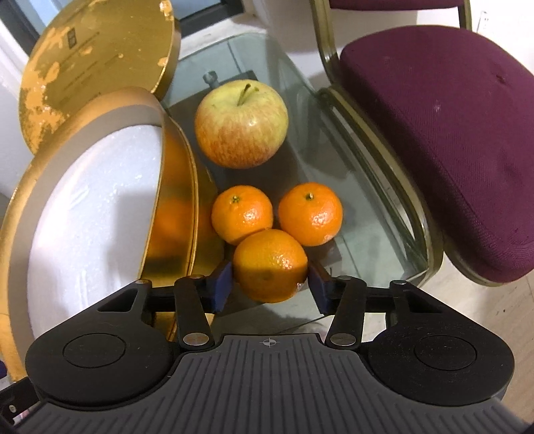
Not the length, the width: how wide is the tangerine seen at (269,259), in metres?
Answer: The tangerine seen at (269,259) has a width of 0.038 metres.
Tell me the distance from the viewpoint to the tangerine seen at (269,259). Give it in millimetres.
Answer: The tangerine seen at (269,259) lies at roughly 123 millimetres from the camera.
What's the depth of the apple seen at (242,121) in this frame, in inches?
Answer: The distance between the lens and the apple seen at (242,121) is 6.6 inches.
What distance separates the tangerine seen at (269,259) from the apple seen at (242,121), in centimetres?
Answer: Going straight from the tangerine seen at (269,259) to the apple seen at (242,121) covers 10.1 centimetres.
